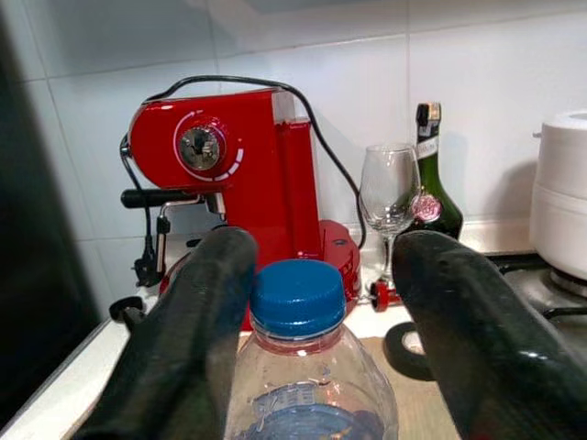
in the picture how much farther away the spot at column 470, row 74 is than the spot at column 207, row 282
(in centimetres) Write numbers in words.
Forty-five centimetres
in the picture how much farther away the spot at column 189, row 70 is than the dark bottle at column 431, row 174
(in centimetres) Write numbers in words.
Eight centimetres
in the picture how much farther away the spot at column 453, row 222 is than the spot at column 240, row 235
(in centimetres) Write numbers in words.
Thirty-nine centimetres
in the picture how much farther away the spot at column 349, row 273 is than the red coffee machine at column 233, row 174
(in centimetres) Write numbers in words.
Eight centimetres
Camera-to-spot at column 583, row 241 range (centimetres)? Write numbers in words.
Thirty-six centimetres
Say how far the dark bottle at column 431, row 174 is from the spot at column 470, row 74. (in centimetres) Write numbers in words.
Sixteen centimetres
